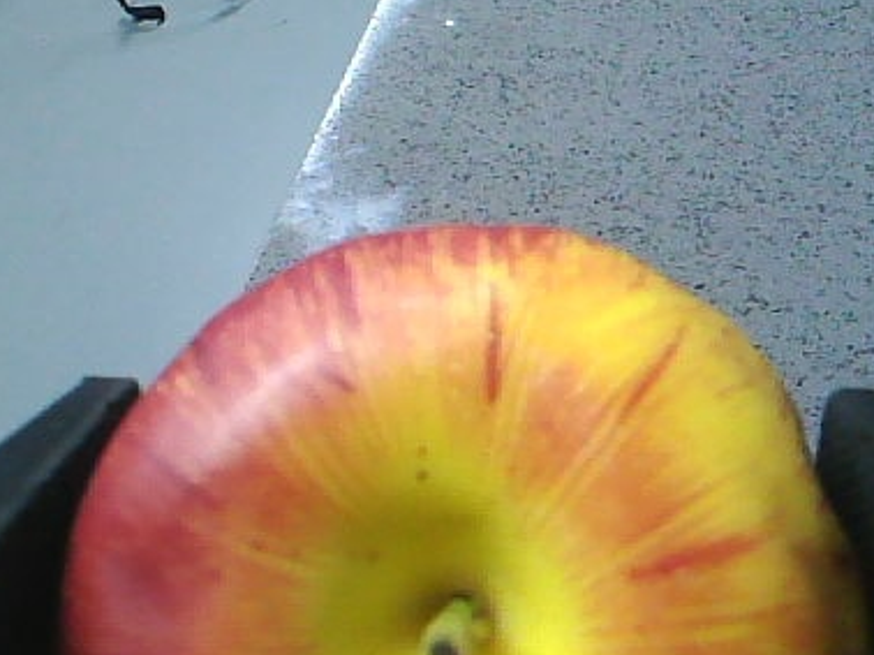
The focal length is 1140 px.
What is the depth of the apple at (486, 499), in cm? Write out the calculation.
Real size ~ 6.3 cm
Edges: (84, 499), (824, 499)
Size in pixels = 824 - 84 = 740 px
Depth = focal length * real size / size in pixels = 1140 * 6.3 / 740 = 9.7 cm
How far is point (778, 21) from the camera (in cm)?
57.3
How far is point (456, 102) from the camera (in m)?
0.540
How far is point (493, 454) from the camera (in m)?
0.095
